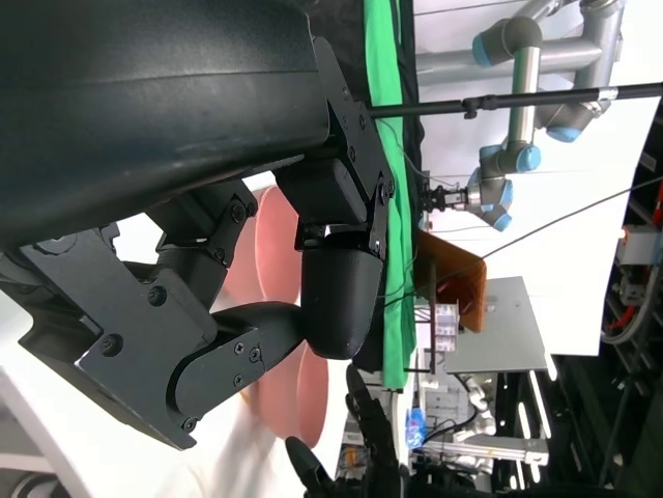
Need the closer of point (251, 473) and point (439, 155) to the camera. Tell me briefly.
Going with point (251, 473).
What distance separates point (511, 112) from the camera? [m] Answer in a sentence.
It's roughly 1.27 m from the lens.
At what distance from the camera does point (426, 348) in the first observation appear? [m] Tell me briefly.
Estimated at 1.35 m.
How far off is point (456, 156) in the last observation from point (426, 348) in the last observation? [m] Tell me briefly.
roughly 1.11 m
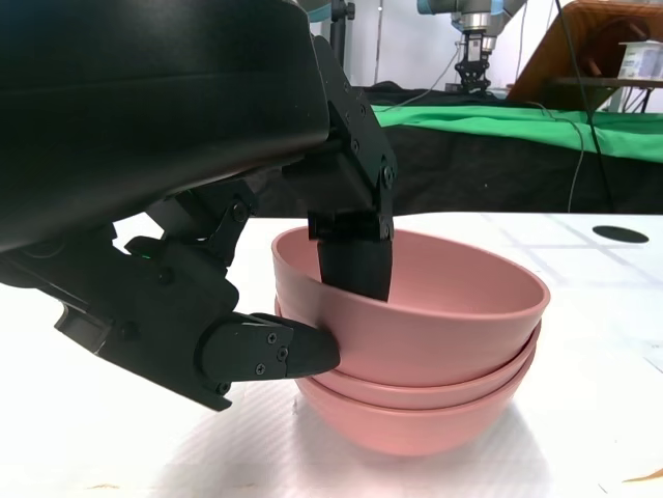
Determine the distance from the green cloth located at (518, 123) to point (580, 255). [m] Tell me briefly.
About 0.39 m.
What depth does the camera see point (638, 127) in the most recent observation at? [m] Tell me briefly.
Looks like 0.79 m.
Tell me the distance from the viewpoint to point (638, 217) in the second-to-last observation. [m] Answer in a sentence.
Point (638, 217) in the second-to-last observation sits about 3.85 m away.
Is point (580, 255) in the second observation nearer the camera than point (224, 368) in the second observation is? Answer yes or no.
No.
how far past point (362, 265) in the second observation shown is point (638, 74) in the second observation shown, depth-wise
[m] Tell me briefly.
0.59 m, approximately.
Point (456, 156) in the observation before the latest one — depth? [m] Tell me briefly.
Somewhere near 2.06 m.
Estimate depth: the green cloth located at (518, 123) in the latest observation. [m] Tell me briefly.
Estimated at 0.75 m.
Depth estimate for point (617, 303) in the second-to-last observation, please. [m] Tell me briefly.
3.97 m or so.
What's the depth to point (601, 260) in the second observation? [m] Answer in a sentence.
That's 0.43 m.
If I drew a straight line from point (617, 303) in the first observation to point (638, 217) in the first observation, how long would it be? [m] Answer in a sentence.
It's about 0.85 m.
